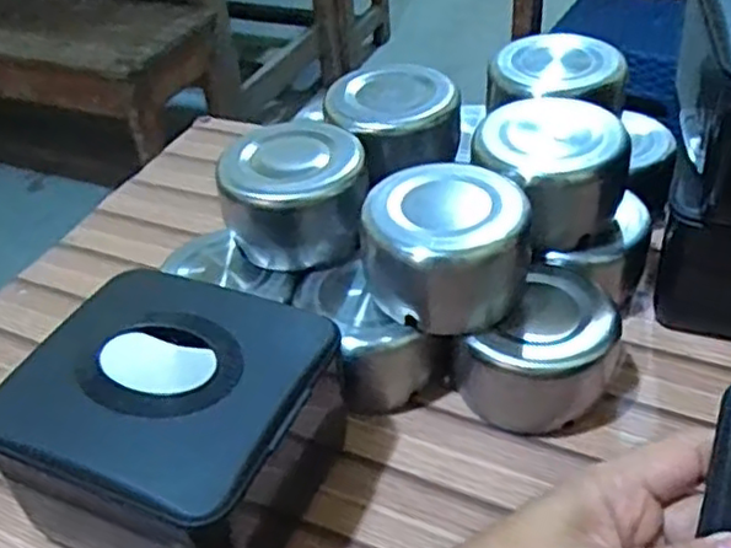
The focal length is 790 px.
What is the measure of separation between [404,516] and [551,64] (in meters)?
0.282

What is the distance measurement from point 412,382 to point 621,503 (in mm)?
145

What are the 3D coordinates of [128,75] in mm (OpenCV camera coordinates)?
(-453, -379, 1483)

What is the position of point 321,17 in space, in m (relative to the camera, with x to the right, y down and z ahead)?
(-0.121, -0.697, 2.133)

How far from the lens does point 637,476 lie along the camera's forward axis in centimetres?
29.7

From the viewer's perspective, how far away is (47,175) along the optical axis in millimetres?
2144

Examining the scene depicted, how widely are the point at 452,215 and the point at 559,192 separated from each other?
69 millimetres

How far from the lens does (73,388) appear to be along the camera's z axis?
0.356 meters

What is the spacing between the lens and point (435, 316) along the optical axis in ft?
1.281

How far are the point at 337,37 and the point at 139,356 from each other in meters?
1.993

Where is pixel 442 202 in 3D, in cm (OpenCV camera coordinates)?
(3.8, -3.5, 38.9)

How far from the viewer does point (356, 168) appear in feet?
1.385

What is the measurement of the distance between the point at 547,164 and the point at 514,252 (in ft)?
0.248

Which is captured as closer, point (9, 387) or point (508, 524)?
point (508, 524)

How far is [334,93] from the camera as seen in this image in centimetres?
49.3

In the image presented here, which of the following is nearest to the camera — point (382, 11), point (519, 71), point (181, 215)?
point (519, 71)

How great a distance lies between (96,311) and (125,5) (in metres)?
1.507

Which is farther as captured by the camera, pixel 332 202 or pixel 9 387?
pixel 332 202

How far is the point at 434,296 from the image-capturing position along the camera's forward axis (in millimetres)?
386

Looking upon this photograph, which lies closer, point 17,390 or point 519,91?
point 17,390

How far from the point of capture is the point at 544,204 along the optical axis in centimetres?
42.1

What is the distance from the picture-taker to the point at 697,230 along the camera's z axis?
411 millimetres

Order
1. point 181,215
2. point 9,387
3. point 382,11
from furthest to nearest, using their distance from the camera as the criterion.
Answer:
1. point 382,11
2. point 181,215
3. point 9,387
